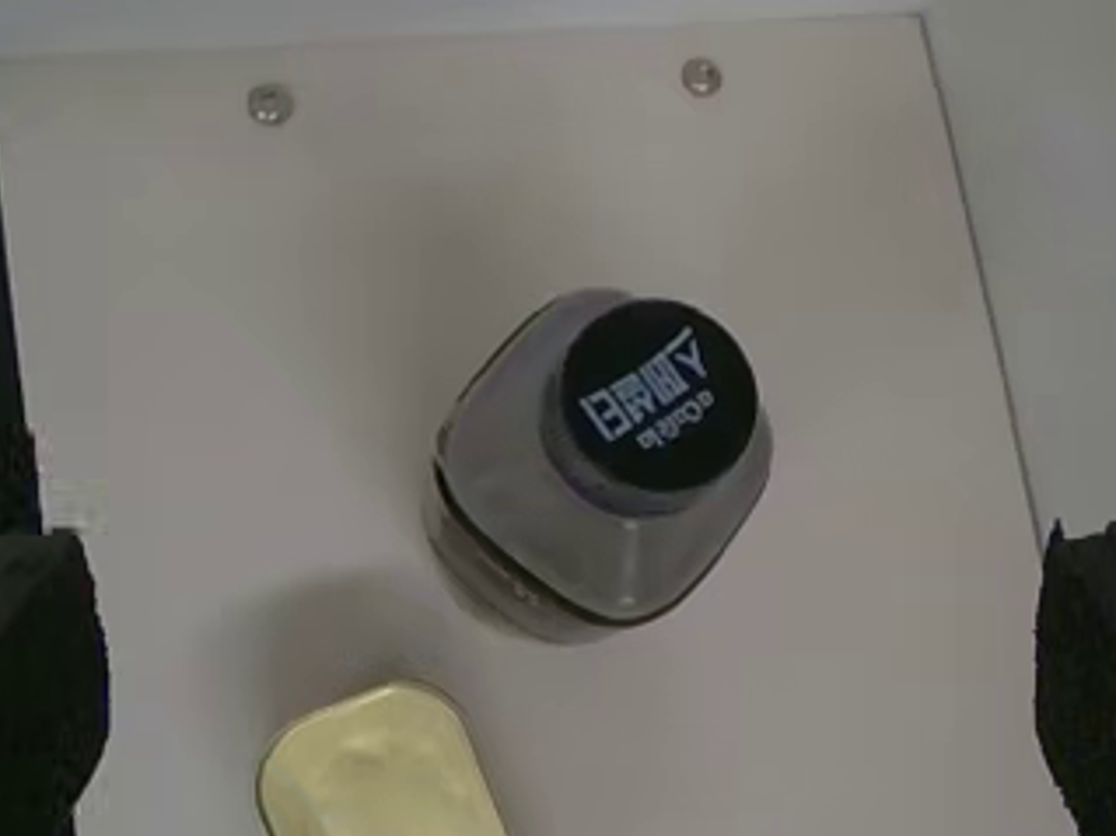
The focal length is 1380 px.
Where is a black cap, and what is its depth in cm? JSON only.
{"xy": [655, 383], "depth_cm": 25.8}
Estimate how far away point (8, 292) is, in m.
0.393
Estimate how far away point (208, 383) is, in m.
0.400
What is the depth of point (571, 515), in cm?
27.9
